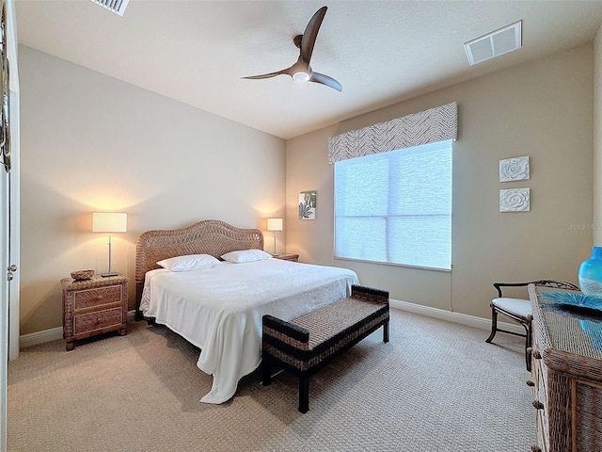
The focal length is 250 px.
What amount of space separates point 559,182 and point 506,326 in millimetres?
1662

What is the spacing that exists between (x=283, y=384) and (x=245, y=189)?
11.0 feet

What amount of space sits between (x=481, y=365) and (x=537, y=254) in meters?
1.41

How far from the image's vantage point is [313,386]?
1.96 meters

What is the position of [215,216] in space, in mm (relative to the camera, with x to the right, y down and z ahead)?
(-1421, -165, 4148)

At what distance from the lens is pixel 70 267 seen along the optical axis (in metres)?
2.81

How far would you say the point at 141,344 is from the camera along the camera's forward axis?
2.62 metres

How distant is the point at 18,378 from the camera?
2.01 meters

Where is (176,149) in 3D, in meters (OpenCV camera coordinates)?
(-1.83, -1.12, 3.64)

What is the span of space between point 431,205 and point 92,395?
3.99 meters

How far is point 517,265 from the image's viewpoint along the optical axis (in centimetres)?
280

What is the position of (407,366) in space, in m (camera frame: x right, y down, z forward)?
(0.96, 1.26, 2.22)

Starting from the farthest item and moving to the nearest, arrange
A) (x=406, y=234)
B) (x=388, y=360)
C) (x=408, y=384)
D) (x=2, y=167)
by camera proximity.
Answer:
1. (x=406, y=234)
2. (x=388, y=360)
3. (x=408, y=384)
4. (x=2, y=167)

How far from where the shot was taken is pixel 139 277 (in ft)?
10.4

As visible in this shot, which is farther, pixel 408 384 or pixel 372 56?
pixel 372 56

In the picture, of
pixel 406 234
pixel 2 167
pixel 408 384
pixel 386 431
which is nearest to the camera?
pixel 2 167

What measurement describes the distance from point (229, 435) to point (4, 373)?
3.85 ft

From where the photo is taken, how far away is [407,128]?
351cm

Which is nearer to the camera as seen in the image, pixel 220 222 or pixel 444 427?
pixel 444 427

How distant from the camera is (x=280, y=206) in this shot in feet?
17.2

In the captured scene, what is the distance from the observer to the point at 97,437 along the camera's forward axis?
1481mm

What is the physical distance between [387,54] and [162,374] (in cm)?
369

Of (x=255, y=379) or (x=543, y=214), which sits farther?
(x=543, y=214)
